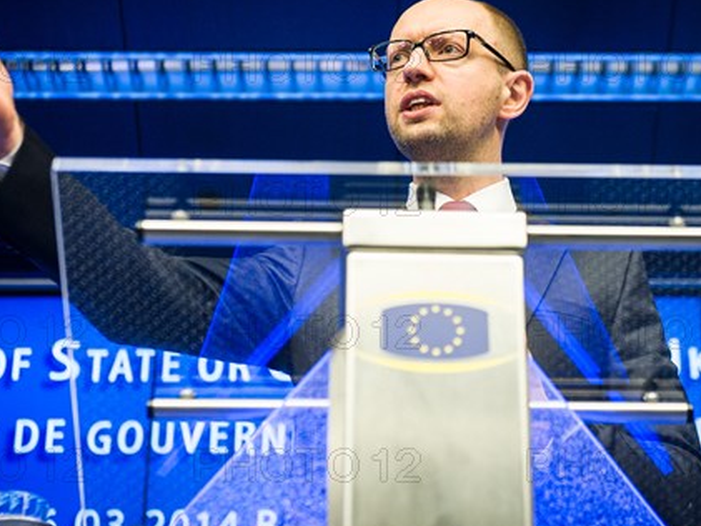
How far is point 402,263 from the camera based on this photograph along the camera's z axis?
2.80ft

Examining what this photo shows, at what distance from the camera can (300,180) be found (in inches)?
34.7

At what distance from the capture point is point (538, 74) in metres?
3.19

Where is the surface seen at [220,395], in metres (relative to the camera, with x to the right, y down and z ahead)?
(-0.10, 0.10, 0.90)

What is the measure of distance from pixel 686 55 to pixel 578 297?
2.36 metres

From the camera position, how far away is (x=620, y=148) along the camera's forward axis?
336 centimetres

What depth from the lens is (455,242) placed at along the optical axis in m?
0.86

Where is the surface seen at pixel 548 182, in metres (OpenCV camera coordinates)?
(0.15, -0.06, 0.89)

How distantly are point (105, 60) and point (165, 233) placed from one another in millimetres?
2415

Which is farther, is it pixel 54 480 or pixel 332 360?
pixel 54 480

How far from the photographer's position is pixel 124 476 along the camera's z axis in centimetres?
90

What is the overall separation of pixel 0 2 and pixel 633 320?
2.48 meters

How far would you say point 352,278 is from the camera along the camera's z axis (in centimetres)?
85

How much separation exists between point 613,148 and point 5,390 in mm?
1782

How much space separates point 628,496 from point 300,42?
2414 millimetres

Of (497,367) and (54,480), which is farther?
(54,480)

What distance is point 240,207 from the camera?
2.93 ft

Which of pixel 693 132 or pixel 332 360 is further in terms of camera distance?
pixel 693 132

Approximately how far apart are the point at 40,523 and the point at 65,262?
20.2 inches

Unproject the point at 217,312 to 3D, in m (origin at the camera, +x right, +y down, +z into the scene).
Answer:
(-0.11, 0.04, 0.99)

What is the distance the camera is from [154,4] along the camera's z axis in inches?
122
